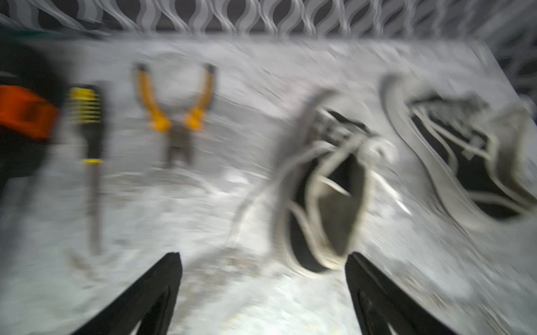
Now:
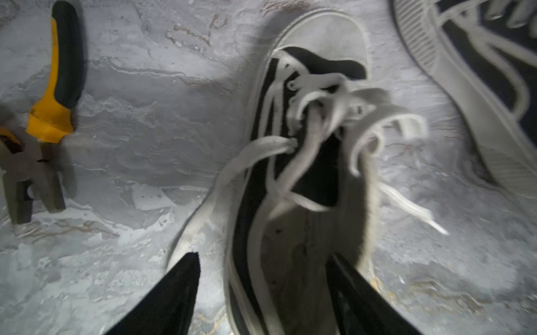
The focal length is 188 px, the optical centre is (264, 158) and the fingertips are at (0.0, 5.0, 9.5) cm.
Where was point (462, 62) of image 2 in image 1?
[422, 137]
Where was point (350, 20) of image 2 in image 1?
[360, 102]
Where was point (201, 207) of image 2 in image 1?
[262, 186]
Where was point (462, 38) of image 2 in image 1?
[421, 125]
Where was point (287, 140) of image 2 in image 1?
[333, 146]
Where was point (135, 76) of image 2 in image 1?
[238, 107]
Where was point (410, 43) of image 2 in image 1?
[393, 121]
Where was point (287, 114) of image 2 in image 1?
[330, 136]
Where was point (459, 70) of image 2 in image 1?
[421, 141]
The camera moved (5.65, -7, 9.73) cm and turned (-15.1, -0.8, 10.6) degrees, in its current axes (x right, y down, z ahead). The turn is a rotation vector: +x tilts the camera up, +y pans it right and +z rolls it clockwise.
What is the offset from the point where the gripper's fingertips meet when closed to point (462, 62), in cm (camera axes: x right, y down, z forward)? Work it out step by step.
Match in image 1: (422, 137)
Lens distortion: small
Without the rotation = (422, 137) rotated by (15.1, 0.8, -10.6) degrees = (429, 50)
Disparity in x = 429 - 462 = -33 px
Pixels from centre = 429 - 264 = 165 px
Depth = (focal length * move right - pixels from centre * move ahead) / disparity = (188 * 5.65 - 165 * 9.73) / (-33) = (1062.2 - 1605.45) / (-33) = -543.25 / (-33) = 16.5 cm
Right of the camera: about 17.5 cm
Down from the camera: about -8.0 cm
From the fingertips = (right, down, depth) - fingertips = (17.5, -8.0, 16.5) - (0.0, 5.0, 9.5) = (17.5, -13.0, 7.0) cm
Between the fingers? no
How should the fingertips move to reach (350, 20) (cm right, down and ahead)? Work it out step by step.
Match in image 1: (360, 102)
Lens distortion: small
Without the rotation = (360, 102) rotated by (15.1, 0.8, -10.6) degrees = (358, 21)
Disparity in x = 358 - 350 = 8 px, too small to triangulate
Depth by eye: about 18.6 cm
Right of the camera: about 8.6 cm
Down from the camera: about -12.9 cm
From the fingertips = (right, down, depth) - fingertips = (8.6, -12.9, 18.6) - (0.0, 5.0, 9.5) = (8.6, -17.9, 9.1) cm
Between the fingers? no
